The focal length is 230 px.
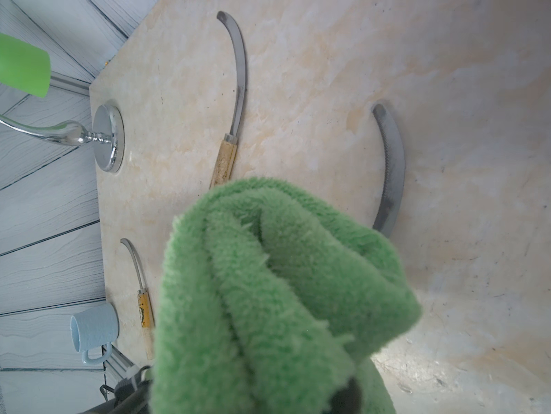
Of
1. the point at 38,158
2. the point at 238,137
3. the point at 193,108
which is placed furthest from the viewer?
the point at 38,158

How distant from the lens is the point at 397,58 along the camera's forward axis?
198mm

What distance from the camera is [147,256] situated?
48.5 centimetres

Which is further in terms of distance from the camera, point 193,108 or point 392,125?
point 193,108

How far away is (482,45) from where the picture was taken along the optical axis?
16.7 centimetres

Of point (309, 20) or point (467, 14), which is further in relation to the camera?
point (309, 20)

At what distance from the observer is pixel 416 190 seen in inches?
7.51

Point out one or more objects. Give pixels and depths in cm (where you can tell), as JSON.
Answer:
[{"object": "plain-handled sickle", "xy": [240, 90], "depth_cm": 30.3}, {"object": "green fuzzy rag", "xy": [264, 304]}]

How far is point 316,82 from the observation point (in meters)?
0.241

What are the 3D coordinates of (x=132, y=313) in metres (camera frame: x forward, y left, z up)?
(0.542, 0.347, -0.240)

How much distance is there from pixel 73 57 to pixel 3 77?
7.10 inches

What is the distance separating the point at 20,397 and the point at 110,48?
0.808 meters

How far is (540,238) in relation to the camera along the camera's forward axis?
0.494ft

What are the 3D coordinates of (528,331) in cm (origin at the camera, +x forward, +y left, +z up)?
(15.4, -16.7, -7.6)

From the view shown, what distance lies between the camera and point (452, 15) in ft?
0.581

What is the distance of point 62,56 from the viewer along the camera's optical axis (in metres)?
0.530

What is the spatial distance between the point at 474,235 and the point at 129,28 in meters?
0.637

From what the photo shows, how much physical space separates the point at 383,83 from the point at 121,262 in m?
0.654
